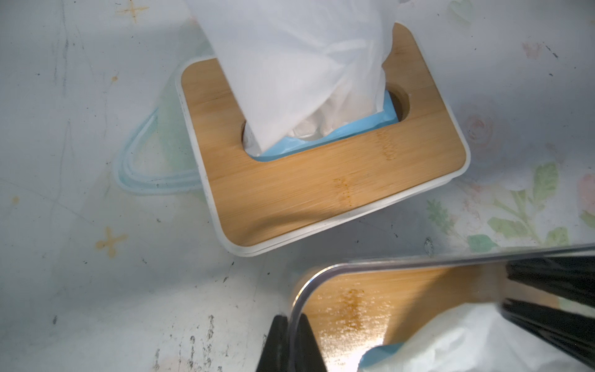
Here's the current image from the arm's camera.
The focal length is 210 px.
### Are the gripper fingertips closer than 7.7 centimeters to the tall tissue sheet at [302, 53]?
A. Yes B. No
B.

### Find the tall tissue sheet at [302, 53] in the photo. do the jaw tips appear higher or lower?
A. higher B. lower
B.

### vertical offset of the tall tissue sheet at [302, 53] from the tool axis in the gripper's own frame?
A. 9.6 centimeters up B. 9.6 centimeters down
A.

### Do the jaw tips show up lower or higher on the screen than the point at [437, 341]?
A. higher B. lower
A.

